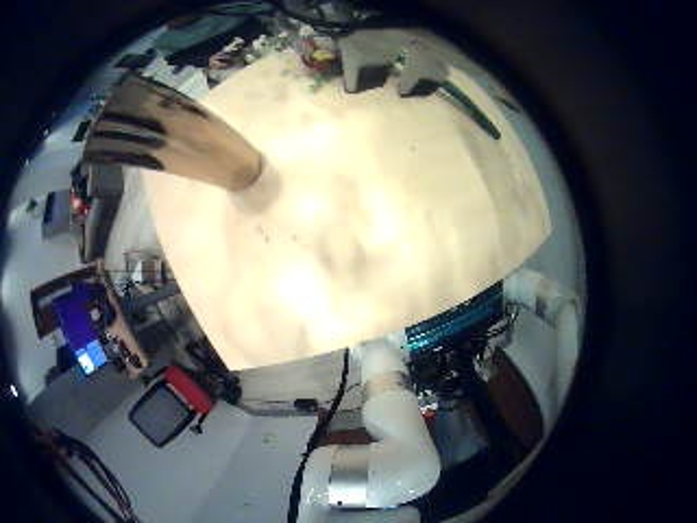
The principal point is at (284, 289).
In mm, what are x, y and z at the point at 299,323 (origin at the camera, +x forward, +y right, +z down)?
(335, 25, 70)

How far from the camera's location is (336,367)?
1.19 m

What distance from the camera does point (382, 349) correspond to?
0.963 feet

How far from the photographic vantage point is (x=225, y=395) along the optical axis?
154.5 cm

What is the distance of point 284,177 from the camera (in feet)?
0.84

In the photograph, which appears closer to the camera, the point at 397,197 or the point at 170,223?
the point at 397,197

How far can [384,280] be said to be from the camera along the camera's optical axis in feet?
0.86

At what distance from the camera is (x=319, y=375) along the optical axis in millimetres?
1260

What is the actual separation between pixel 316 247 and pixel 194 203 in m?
0.30

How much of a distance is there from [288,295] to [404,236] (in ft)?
0.78

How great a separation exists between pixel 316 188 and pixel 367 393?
0.36 meters

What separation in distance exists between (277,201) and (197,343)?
66.77 inches

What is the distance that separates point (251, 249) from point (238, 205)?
0.305 ft

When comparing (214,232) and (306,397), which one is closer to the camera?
(214,232)

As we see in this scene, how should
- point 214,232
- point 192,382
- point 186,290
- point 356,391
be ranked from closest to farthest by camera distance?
point 214,232, point 186,290, point 192,382, point 356,391

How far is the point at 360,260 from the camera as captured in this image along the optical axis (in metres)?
0.27

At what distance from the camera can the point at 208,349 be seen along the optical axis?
4.766 ft

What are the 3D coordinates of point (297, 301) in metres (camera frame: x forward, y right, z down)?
(0.321, 0.019, 0.023)

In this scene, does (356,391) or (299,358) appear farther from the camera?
(356,391)

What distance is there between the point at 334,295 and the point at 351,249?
0.292ft

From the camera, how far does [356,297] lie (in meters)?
0.29

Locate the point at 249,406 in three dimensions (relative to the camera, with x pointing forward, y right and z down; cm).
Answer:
(167.5, -46.2, 140.7)

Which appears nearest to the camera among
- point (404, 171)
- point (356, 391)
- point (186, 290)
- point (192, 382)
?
point (404, 171)
